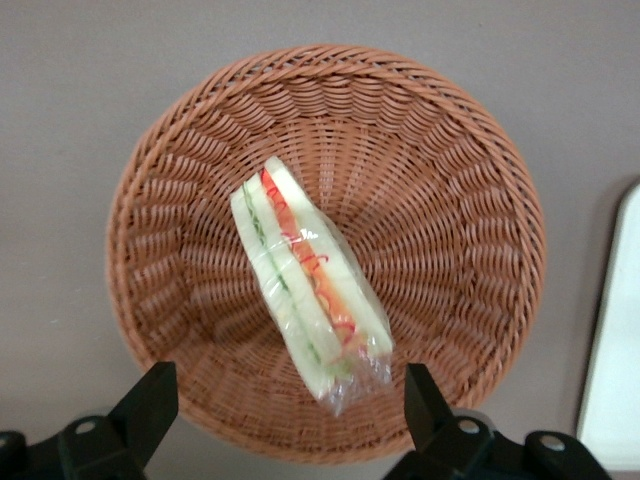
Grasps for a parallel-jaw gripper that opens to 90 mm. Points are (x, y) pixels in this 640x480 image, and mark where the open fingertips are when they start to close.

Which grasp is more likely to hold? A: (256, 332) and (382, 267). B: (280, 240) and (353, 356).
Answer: A

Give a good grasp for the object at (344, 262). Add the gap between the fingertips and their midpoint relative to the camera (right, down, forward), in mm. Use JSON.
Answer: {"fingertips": [[261, 328], [376, 272]], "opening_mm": 72, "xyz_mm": [-3, 31, 218]}

